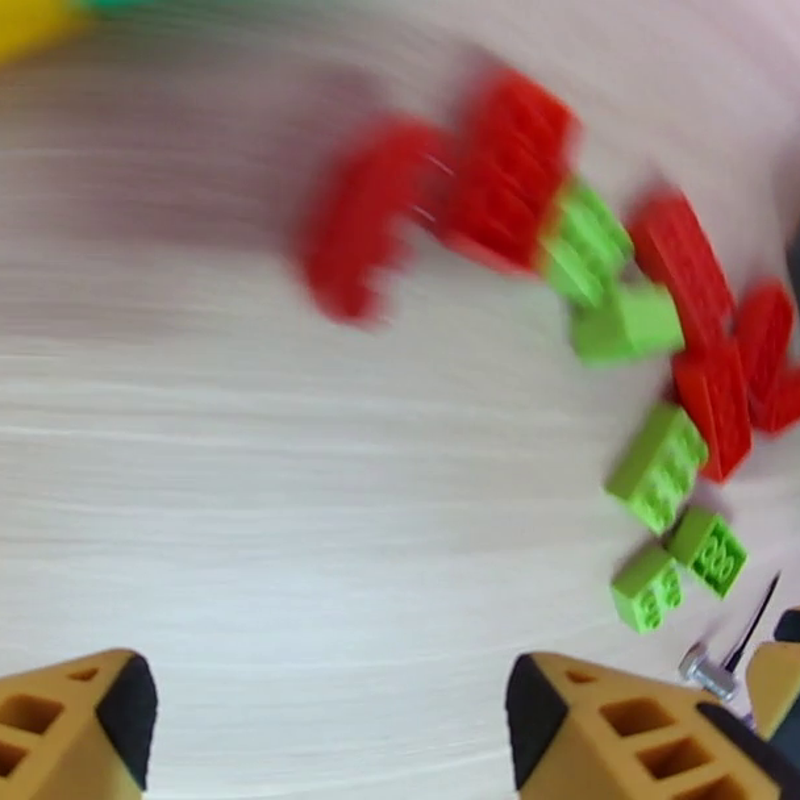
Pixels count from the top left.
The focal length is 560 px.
**Question:** Should the green brick located at (653,479) go left or right, in this view, to end up in line with the gripper?
(A) right
(B) left
**Answer:** (B)

**Question:** How should the gripper move laterally to back off from the green lego located at (645,590): to the right or to the left?
(A) left
(B) right
**Answer:** (A)

